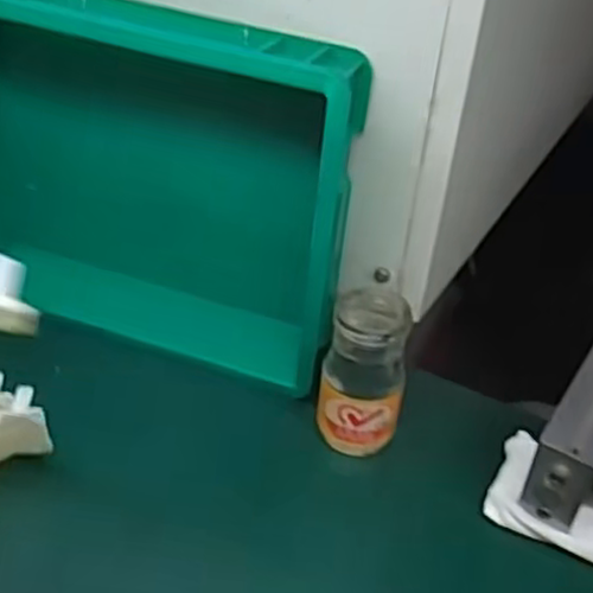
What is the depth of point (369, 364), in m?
0.58
